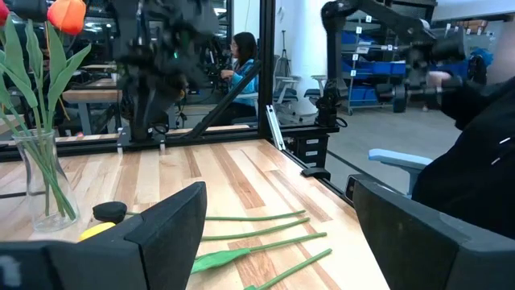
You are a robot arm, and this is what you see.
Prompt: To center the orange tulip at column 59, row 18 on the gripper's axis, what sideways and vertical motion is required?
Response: 9.8 inches to the left, 3.7 inches up

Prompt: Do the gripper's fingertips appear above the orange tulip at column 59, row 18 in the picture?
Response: no

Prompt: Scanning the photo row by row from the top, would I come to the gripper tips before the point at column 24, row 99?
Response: no

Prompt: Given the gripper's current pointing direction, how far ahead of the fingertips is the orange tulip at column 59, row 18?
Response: about 9.6 inches

